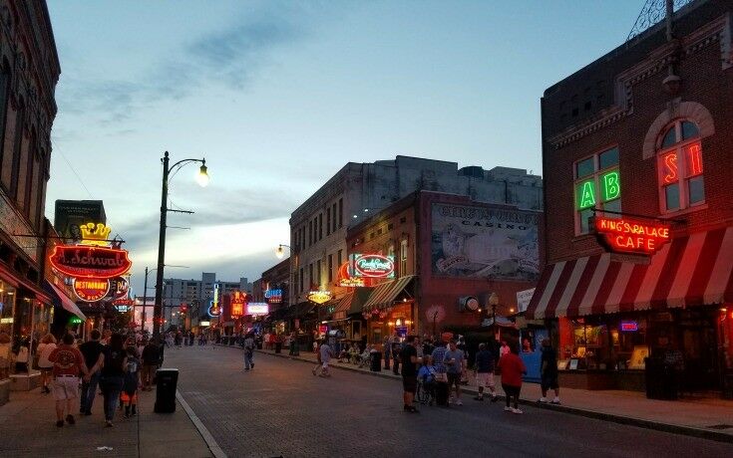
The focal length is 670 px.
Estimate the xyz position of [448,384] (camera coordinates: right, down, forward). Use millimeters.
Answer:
(2159, 4121, 17812)

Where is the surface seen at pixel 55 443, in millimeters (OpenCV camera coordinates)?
(-5085, 3512, 11023)

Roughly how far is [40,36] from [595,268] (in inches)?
772

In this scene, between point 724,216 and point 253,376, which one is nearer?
point 724,216

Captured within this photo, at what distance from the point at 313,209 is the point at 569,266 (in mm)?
37476

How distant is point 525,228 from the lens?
39844mm

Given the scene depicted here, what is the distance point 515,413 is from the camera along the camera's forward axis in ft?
53.0

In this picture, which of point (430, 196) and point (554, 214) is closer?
point (554, 214)

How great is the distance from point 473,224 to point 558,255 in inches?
580

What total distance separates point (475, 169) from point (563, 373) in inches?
1422

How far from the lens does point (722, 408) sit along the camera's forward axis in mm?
15422

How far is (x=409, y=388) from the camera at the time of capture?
16.1 metres

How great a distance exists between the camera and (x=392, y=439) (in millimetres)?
11938

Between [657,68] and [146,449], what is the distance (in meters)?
17.5

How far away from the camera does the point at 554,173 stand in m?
24.4

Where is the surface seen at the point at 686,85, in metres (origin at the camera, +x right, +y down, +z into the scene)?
(9.02, -4.06, 19.02)

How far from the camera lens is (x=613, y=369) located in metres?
20.9

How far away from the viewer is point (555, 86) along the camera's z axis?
81.6 feet

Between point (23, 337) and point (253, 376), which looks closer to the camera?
point (23, 337)

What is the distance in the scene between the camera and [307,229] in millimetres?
60250

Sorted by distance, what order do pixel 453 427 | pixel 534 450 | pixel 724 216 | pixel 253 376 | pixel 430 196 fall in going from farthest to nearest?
1. pixel 430 196
2. pixel 253 376
3. pixel 724 216
4. pixel 453 427
5. pixel 534 450

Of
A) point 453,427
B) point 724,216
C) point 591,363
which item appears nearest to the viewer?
point 453,427

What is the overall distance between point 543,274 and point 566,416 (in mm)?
8697
